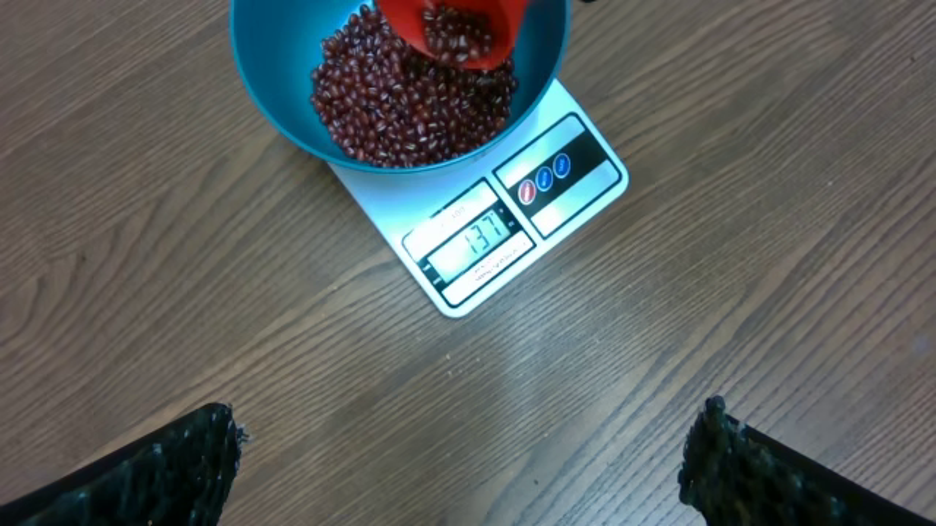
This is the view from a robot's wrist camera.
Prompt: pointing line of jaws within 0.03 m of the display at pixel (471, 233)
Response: No.

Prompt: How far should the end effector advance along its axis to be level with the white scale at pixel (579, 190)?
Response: Looks like 227 mm.

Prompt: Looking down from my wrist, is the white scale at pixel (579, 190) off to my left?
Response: No.

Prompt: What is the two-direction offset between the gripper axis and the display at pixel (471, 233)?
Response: The gripper should go 1 mm right and 43 mm down.

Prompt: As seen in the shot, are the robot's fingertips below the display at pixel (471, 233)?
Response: Yes.

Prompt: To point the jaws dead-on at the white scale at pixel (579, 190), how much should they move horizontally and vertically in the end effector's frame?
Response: Move 71 mm right and 20 mm down.

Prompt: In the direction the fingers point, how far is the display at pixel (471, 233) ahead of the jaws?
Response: Around 210 mm to go.

